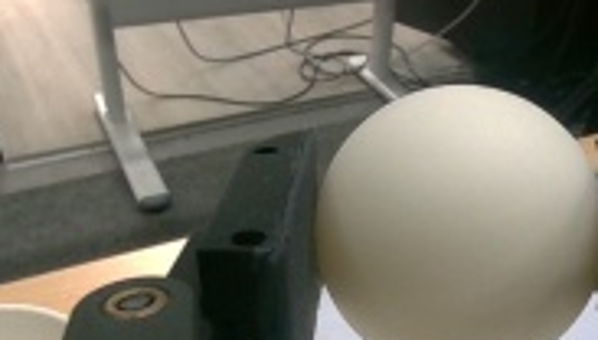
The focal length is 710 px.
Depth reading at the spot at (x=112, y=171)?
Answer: The camera's distance to the spot at (x=112, y=171) comes out to 70.6 inches.
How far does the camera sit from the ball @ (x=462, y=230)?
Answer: The distance from the camera to the ball @ (x=462, y=230) is 3.8 inches.
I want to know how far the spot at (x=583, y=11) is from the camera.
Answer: The camera sees the spot at (x=583, y=11) at a depth of 67.5 inches.
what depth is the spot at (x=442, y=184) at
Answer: The estimated depth of the spot at (x=442, y=184) from the camera is 3.9 inches.
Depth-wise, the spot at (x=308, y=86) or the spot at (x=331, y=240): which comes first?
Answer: Of the spot at (x=308, y=86) and the spot at (x=331, y=240), nearest the camera position is the spot at (x=331, y=240).
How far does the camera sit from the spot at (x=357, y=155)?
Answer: The spot at (x=357, y=155) appears at a camera distance of 4.4 inches.
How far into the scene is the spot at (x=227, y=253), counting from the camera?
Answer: The depth of the spot at (x=227, y=253) is 3.2 inches.
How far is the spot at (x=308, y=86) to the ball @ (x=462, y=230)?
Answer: A string stretched from the spot at (x=308, y=86) to the ball @ (x=462, y=230) would measure 84.2 inches.
